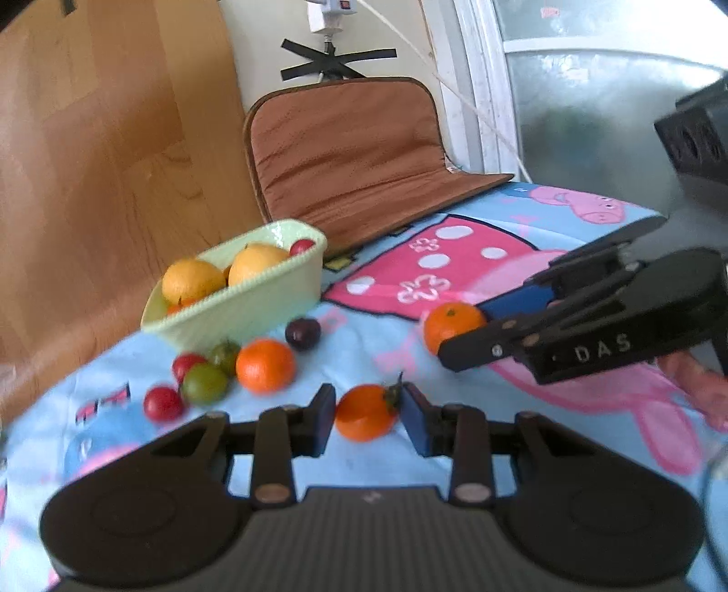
> Camera-wise, the spot at pixel 156,362 or the spot at pixel 227,344, which is closer? Use a full sentence.
Of the spot at pixel 156,362 and the spot at pixel 227,344, the shallower in depth is the spot at pixel 227,344.
> Camera-wise, the spot at pixel 417,209 or the spot at pixel 436,334, which is closer? Use a full sentence.
Of the spot at pixel 417,209 and the spot at pixel 436,334, the shallower in depth is the spot at pixel 436,334.
> Camera-wise, the spot at pixel 285,176 or the spot at pixel 247,379, which is closer? Use a full sentence.
Of the spot at pixel 285,176 and the spot at pixel 247,379, the shallower in depth is the spot at pixel 247,379.
> The spot at pixel 272,448: less than 1.8 in from camera? Answer yes or no.
No
